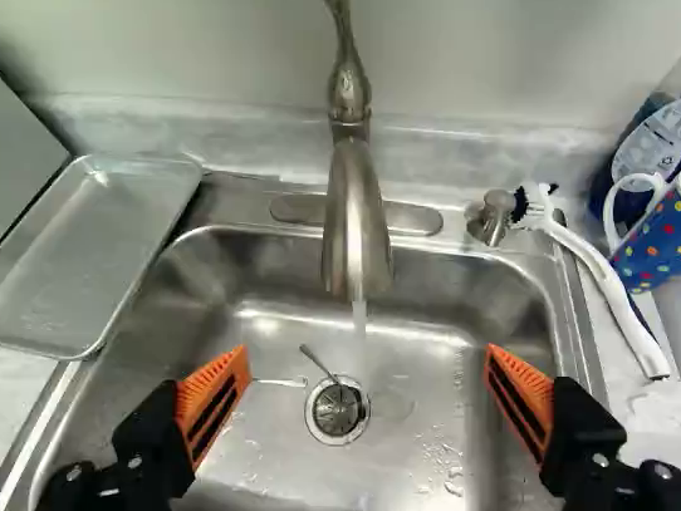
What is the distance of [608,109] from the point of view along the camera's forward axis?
1.157ft

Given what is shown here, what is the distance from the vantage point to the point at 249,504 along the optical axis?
1.358 ft

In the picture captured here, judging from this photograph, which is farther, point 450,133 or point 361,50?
point 450,133

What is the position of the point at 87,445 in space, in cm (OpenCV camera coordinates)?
(-27.6, 20.7, 32.2)

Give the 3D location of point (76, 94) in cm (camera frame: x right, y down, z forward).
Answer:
(-40.1, -24.3, 49.8)

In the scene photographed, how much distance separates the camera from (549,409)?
0.355 ft

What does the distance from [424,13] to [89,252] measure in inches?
20.48

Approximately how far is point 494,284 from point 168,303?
458 millimetres

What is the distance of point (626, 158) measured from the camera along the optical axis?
1.063 feet

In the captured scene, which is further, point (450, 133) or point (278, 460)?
point (278, 460)

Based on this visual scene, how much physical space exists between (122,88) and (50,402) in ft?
1.411

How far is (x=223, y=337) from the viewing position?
546mm

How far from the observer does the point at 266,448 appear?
1.500ft

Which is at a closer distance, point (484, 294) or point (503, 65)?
point (503, 65)

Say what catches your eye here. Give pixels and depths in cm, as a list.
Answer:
- faucet (357, 220): 19.3 cm
- bottle (669, 133): 27.9 cm
- spotted blue mug (671, 244): 27.0 cm
- tray (83, 251): 44.7 cm
- white brush (604, 278): 33.4 cm

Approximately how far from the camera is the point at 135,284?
1.263ft

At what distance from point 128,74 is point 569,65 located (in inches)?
22.33

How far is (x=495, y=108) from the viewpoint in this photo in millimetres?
387
